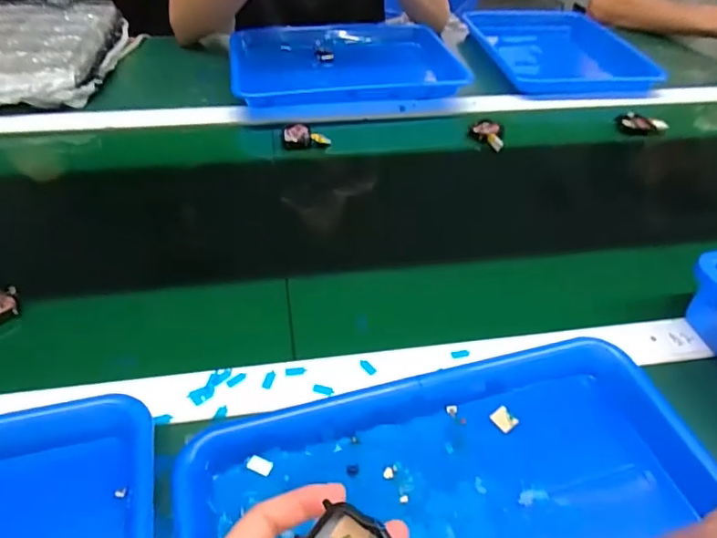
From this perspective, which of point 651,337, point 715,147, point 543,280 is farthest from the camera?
point 715,147

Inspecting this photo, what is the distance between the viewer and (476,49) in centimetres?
93.7

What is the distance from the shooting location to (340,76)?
0.767 metres

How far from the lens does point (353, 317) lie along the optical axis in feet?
3.508

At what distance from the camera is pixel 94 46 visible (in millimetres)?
728

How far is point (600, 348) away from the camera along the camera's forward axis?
0.388 metres

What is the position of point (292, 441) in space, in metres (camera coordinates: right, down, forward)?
(-0.044, 0.116, 0.346)

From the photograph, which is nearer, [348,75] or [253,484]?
[253,484]

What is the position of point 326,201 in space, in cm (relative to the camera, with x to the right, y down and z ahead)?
(-6.0, -12.5, 96.0)

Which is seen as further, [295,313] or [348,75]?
[295,313]

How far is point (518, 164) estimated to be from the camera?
1.029 metres

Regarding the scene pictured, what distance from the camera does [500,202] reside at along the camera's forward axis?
1041 millimetres

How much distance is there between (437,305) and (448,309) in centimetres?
2.4

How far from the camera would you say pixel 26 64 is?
65.9cm

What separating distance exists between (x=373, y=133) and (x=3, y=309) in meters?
0.472

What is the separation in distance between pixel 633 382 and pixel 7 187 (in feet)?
3.208

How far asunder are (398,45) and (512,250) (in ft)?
1.535

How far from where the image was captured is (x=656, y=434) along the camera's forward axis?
35.3cm

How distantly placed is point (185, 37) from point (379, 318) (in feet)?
2.062

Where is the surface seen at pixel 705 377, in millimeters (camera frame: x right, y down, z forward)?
(279, 88, 415)

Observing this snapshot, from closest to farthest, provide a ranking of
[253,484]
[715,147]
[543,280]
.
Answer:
[253,484]
[543,280]
[715,147]

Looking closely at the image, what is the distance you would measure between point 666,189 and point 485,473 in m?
1.140

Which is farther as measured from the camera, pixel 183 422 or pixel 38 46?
pixel 38 46
